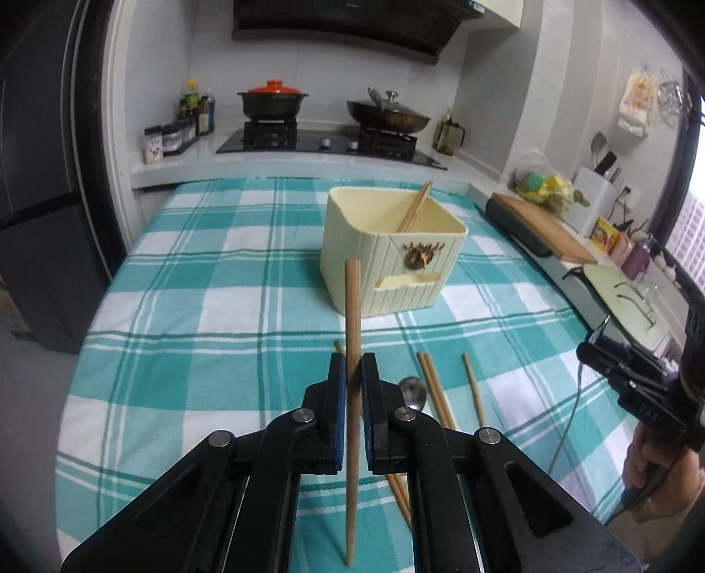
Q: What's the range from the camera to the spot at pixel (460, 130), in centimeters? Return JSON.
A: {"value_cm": 101.0}
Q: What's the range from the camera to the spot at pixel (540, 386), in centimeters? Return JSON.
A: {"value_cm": 29.3}
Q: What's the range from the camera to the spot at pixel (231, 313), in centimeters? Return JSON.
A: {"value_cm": 31.3}
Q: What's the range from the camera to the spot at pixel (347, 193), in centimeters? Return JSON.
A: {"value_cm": 34.8}
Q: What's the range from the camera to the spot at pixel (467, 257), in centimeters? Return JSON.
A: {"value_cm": 50.6}
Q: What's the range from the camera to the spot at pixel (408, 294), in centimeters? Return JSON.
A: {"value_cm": 34.1}
